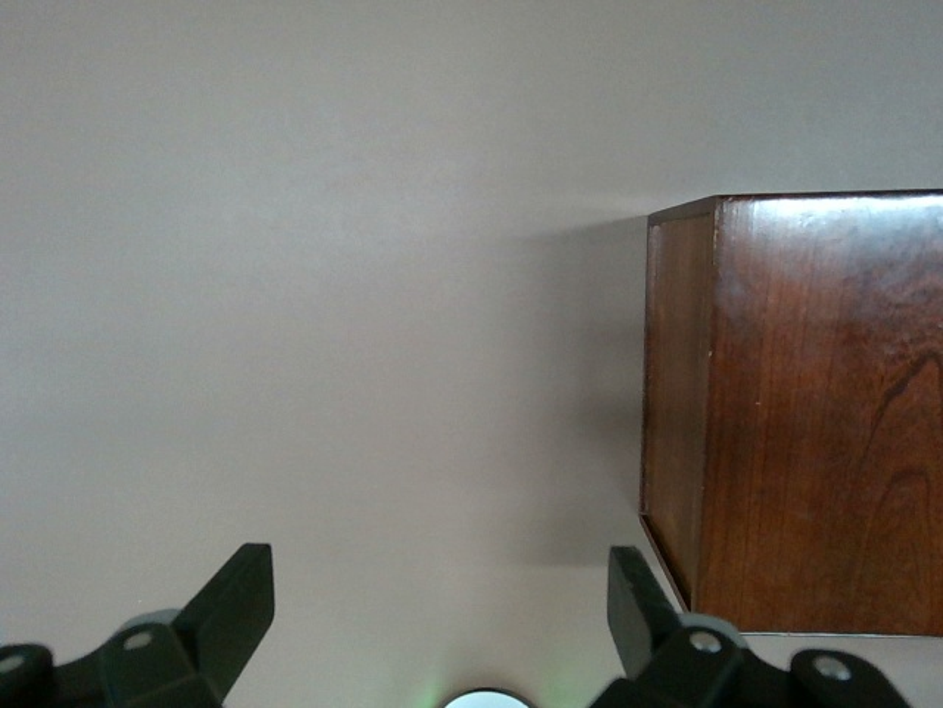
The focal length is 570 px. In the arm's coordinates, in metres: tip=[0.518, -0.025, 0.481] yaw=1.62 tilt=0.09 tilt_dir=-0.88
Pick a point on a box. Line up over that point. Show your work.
Box: at (803, 415)
Going straight down, the gripper lands at: (498, 354)
Offset right in the picture ~ 0.234 m
Offset up in the picture ~ -0.021 m
Picture right, in the arm's axes = (cos(yaw), sin(yaw)) = (cos(1.62), sin(1.62)) = (-0.049, 0.999)
Picture up, in the arm's axes = (-sin(yaw), cos(yaw)) = (-0.999, -0.049)
Move = offset right * picture right + offset up * picture up = 0.234 * (-0.049, 0.999) + (-0.021) * (-0.999, -0.049) = (0.010, 0.235) m
Target = tip + move = (0.518, -0.025) + (0.010, 0.235) = (0.528, 0.210) m
Distance to move = sqrt(0.010**2 + 0.235**2) = 0.235 m
Lined up before the move (within 0.02 m)? 0.235 >= 0.02, so no
